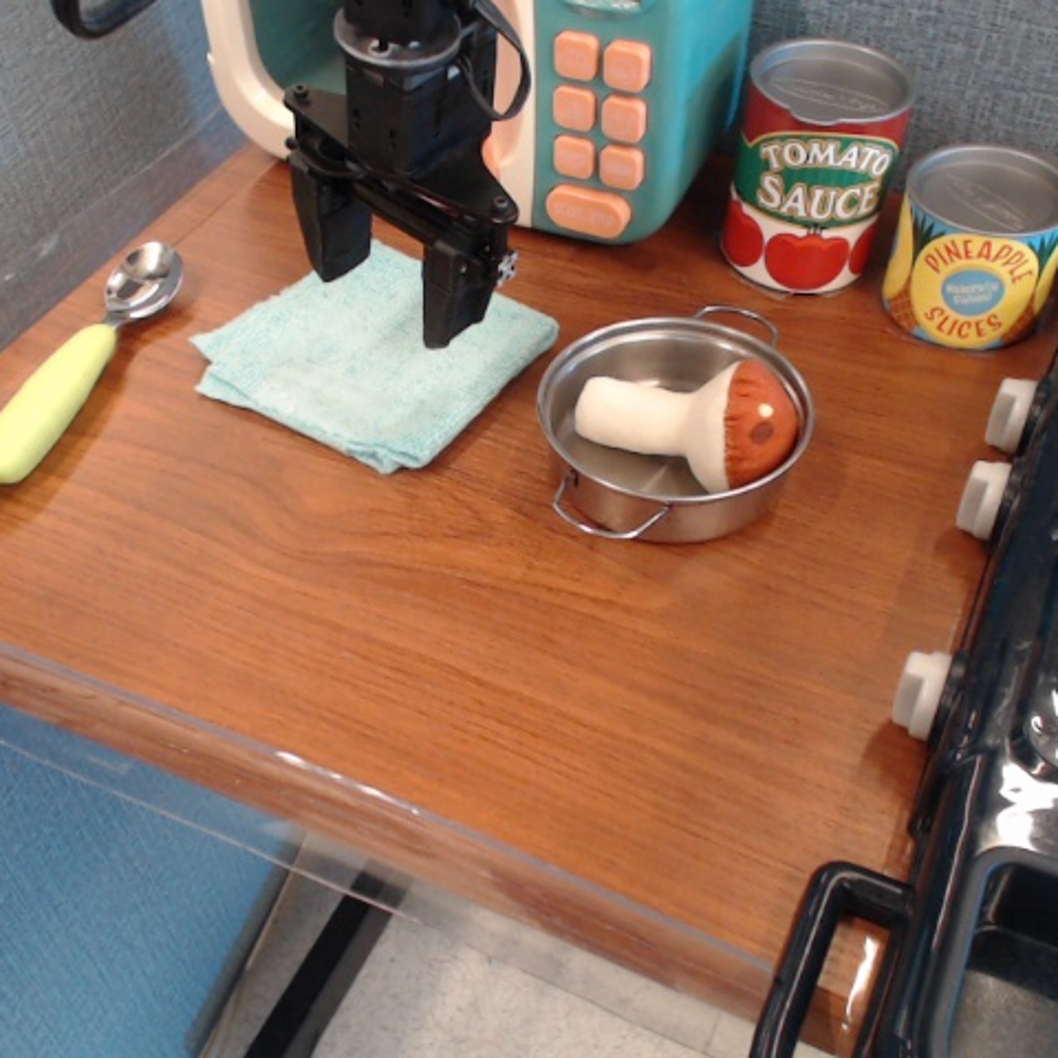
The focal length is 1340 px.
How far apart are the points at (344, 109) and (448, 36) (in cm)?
6.3
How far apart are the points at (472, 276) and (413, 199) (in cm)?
3.7
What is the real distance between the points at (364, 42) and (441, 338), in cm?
10.7
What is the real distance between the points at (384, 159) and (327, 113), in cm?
3.8
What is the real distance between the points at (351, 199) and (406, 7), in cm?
9.1
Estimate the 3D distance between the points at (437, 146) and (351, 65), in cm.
3.9
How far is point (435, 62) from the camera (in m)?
0.419
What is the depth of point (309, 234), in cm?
49.8
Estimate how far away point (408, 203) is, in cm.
47.0
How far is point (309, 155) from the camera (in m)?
0.478
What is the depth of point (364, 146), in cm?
45.2
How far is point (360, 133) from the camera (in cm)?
45.0
